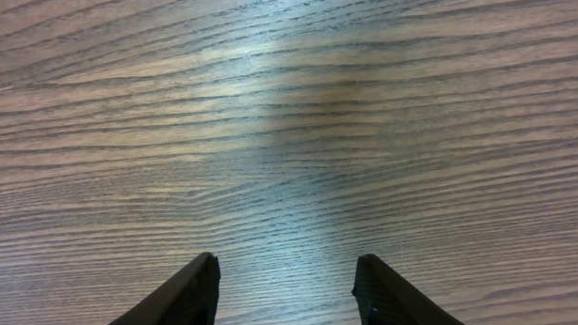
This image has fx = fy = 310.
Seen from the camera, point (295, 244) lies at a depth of 18.3 centimetres.
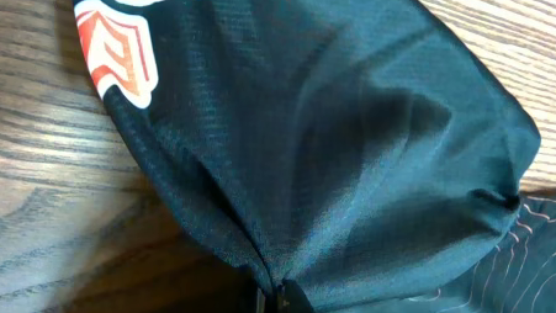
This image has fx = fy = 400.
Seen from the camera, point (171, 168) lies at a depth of 12.6 centimetres.
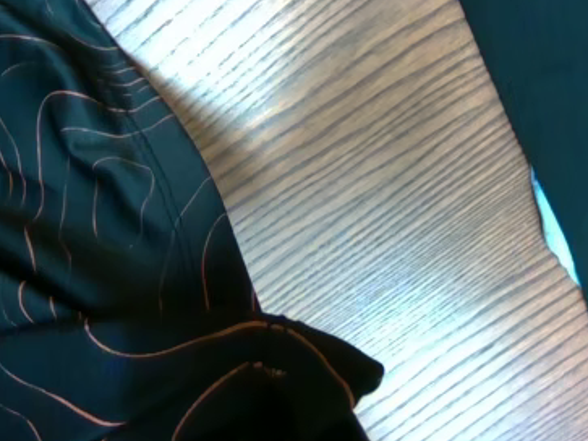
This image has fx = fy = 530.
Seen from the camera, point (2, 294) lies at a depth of 27.9 centimetres.
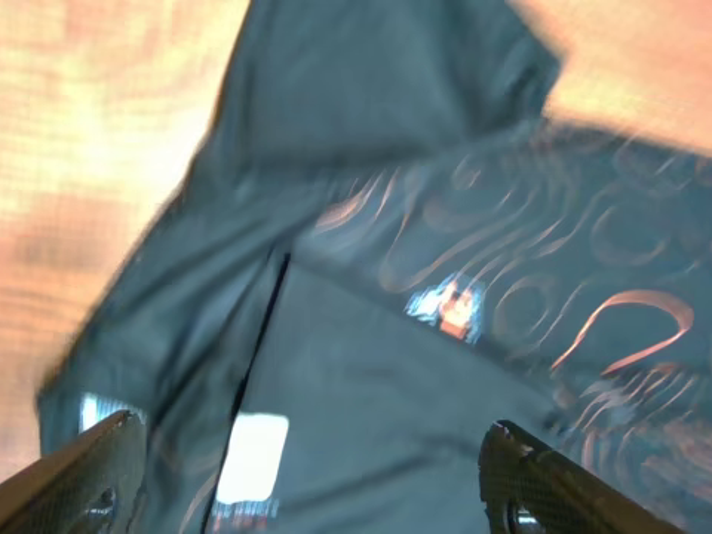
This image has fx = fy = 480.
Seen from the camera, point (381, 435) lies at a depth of 27.0 centimetres.
